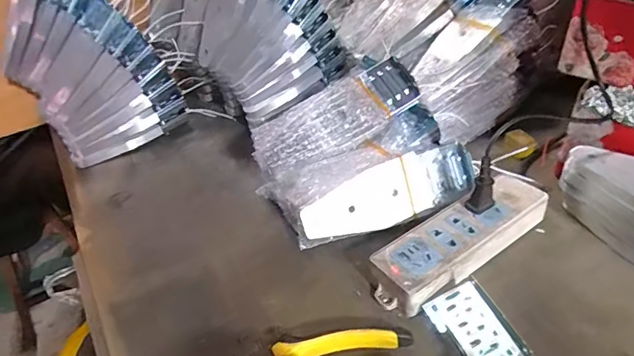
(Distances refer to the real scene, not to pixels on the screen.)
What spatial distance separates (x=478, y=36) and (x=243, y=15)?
0.276 meters

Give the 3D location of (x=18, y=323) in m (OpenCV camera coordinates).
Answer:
(-0.886, 0.430, 1.302)

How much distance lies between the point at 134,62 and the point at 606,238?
0.549 metres

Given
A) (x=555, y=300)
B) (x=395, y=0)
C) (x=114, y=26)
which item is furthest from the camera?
(x=395, y=0)

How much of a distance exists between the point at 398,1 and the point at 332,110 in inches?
8.82

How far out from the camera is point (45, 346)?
4.119ft

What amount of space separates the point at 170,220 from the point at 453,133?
0.347m

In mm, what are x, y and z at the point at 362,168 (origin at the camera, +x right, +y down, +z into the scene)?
(45, -10, 434)

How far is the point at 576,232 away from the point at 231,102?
0.480 m

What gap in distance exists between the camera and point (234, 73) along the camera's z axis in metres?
0.564

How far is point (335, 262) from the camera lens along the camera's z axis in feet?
1.352

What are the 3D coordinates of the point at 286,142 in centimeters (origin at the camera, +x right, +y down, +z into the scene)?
(-3.2, -3.8, 46.6)

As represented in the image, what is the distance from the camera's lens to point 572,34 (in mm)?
460

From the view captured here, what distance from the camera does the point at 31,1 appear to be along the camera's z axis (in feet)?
1.783

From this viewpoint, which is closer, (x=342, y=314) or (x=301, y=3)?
(x=342, y=314)

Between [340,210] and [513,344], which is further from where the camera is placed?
[340,210]

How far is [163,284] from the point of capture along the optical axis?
40.6 centimetres

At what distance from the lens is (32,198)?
945 mm

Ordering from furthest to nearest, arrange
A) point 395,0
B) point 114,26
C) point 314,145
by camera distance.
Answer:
point 395,0, point 114,26, point 314,145

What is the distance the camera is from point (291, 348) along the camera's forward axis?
1.067 feet

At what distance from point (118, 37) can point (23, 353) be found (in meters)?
1.162

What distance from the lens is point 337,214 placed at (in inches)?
16.57

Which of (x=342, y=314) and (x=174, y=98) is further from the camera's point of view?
(x=174, y=98)
